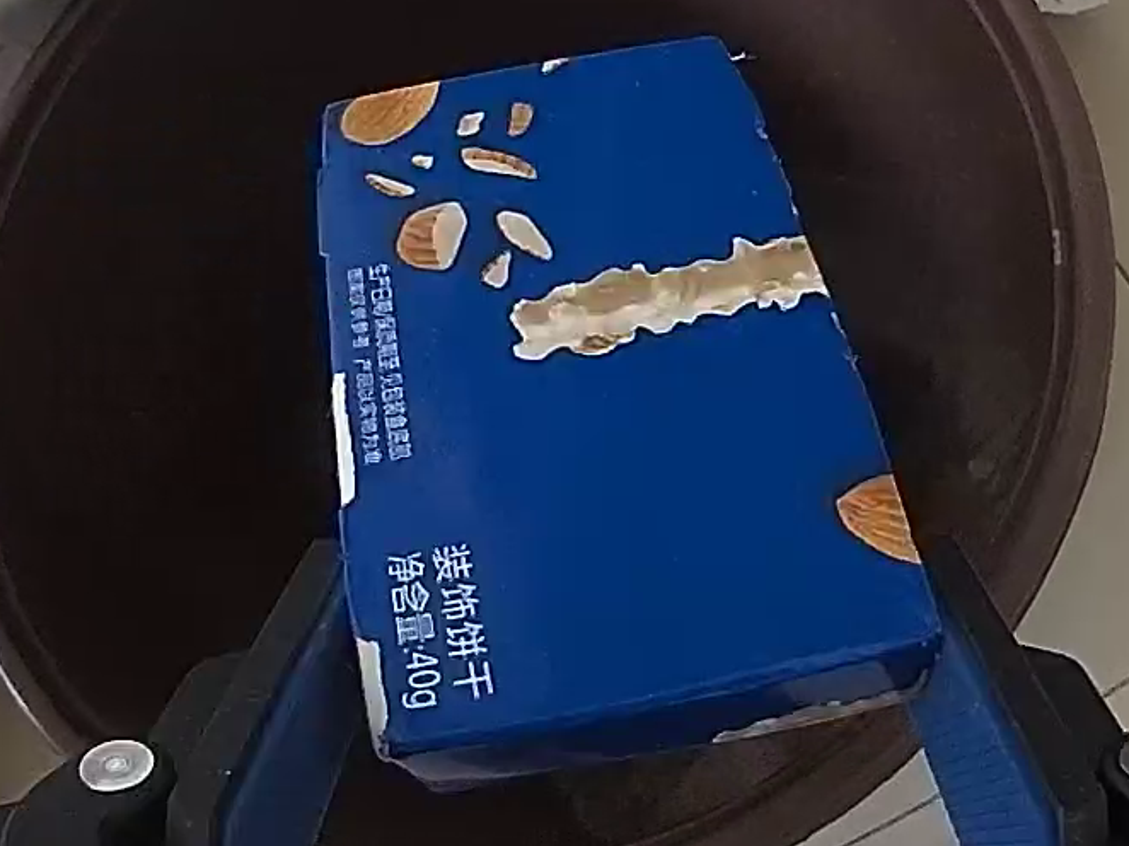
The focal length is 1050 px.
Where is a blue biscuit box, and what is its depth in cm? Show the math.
Position in the image: (613, 389)
Edge pixels: (338, 453), (852, 361)
Apparent size = √((852 - 338)² + (453 - 361)²) = 522 px
Physical size ≈ 5.7 cm
Distance from the camera = focal length × physical size / apparent size = 1050 × 5.7 / 522 = 11.5 cm
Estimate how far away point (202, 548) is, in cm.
27.6
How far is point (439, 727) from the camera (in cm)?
9.2
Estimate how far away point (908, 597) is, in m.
0.099
